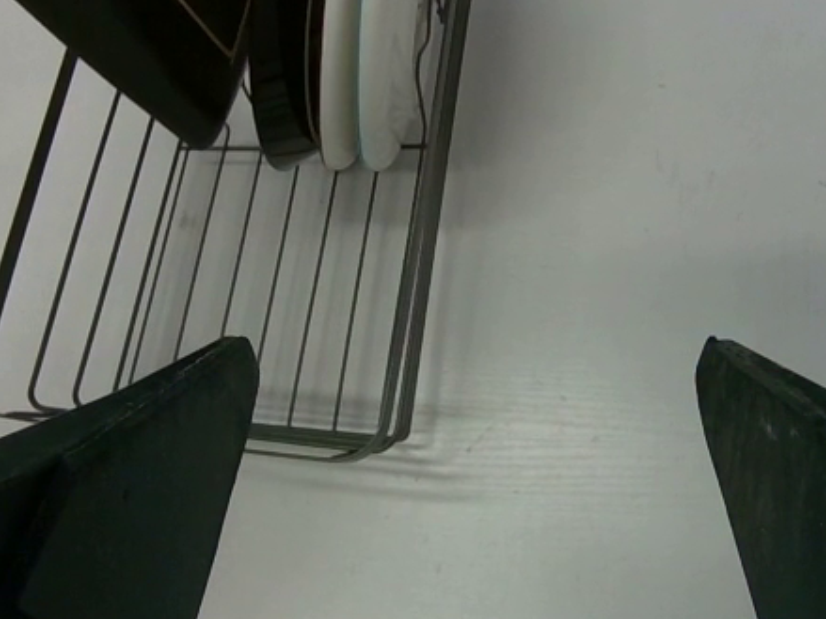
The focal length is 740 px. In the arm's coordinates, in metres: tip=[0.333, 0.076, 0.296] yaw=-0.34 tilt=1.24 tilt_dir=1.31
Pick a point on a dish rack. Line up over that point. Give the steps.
Dish rack: pixel (309, 260)
Going straight down, the gripper lands at: (599, 472)
Gap right in the picture ≈ -0.187 m
Gap up in the picture ≈ 0.141 m
Picture right, in the arm's axes = (cos(yaw), sin(yaw)) = (cos(-0.34), sin(-0.34)) = (0.943, -0.333)
Picture up, in the arm's axes = (-sin(yaw), cos(yaw)) = (0.333, 0.943)
Move = gap right × picture right + gap up × picture up = -0.187 × (0.943, -0.333) + 0.141 × (0.333, 0.943) = (-0.129, 0.195) m
Goal = tip + move = (0.333, 0.076) + (-0.129, 0.195) = (0.204, 0.271) m
Length of the move = √((-0.129)² + 0.195²) = 0.234 m
Lined up before moving (within 0.02 m)? 0.234 ≥ 0.02, so no
